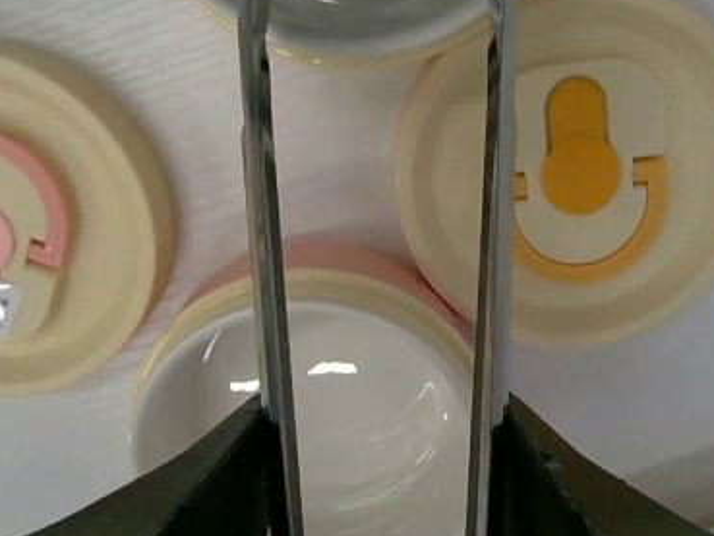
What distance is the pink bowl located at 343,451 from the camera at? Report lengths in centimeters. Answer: 27.3 centimeters
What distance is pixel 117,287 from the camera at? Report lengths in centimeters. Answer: 25.3 centimeters
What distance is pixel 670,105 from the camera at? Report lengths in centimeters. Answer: 22.7 centimeters
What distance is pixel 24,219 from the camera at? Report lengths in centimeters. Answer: 24.3 centimeters
